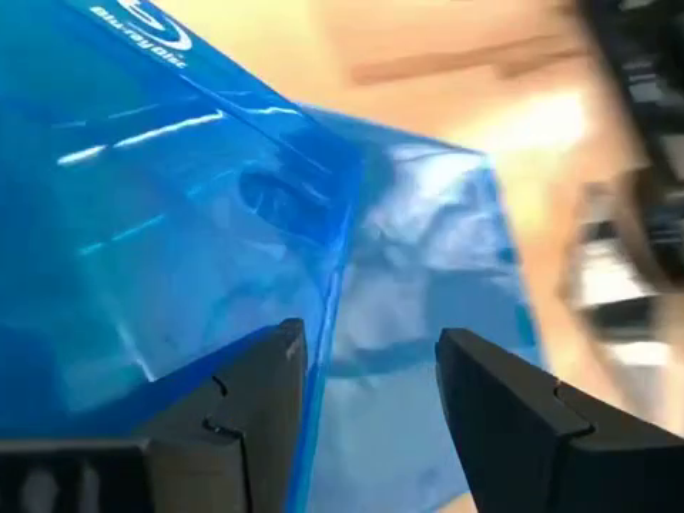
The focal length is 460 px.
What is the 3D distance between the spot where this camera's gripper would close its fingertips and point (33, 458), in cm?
8.2

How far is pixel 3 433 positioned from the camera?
10.5cm

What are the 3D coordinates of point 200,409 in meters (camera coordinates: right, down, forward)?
(-0.020, 0.021, 0.063)

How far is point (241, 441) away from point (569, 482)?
41mm

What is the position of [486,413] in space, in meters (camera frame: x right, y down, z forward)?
(0.024, 0.027, 0.078)

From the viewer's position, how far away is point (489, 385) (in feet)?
0.252

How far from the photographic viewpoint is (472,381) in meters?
0.083

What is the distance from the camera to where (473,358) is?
8.4 centimetres

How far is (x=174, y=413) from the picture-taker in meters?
0.062

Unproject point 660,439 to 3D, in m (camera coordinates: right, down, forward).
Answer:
(0.040, 0.023, 0.058)

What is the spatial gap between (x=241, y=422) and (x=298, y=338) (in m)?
0.035

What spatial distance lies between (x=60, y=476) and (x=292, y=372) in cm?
5.4

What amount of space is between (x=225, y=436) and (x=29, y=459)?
26 millimetres

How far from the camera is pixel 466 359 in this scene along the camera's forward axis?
85 mm

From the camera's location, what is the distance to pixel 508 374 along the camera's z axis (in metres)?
0.077

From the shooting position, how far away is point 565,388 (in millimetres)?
73

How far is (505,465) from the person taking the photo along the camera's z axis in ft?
0.237
